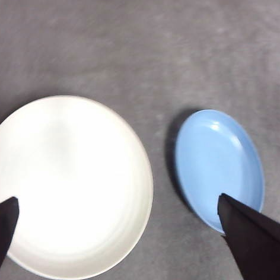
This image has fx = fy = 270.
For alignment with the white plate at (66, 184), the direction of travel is left.
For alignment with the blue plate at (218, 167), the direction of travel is right.
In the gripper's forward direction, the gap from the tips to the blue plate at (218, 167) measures 12.1 inches.
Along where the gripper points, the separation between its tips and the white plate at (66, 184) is 6.9 inches.
